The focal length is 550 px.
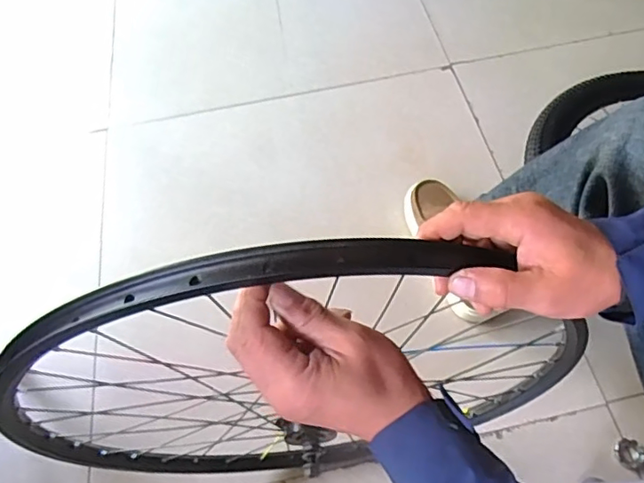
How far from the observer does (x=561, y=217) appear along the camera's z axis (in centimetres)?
35.9

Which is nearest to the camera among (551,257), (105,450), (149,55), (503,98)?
(551,257)

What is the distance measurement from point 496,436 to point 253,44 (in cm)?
96.6

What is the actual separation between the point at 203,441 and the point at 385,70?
0.856 m

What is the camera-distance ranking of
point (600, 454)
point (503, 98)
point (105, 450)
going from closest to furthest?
point (105, 450), point (600, 454), point (503, 98)

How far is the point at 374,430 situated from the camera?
0.356 metres

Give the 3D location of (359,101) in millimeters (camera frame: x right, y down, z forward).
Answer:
(81, -302, 1171)

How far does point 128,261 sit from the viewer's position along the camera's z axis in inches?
40.02

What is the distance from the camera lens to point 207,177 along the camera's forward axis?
109.4cm

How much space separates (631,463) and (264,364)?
0.670 m

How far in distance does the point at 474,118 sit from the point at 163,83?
0.689 meters

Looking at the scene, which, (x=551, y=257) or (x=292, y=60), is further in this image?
(x=292, y=60)

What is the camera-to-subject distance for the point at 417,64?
1.215 meters

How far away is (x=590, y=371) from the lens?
824 millimetres

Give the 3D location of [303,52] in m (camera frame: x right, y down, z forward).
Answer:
(-0.042, -0.427, 1.229)

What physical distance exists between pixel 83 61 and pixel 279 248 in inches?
45.75

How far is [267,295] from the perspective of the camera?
360mm

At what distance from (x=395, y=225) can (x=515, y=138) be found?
12.31 inches

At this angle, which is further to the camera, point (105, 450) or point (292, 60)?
point (292, 60)

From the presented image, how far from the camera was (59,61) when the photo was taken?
134.9 centimetres

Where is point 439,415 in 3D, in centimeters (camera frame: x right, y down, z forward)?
(7.5, 11.1, 35.1)

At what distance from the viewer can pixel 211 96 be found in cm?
123.1
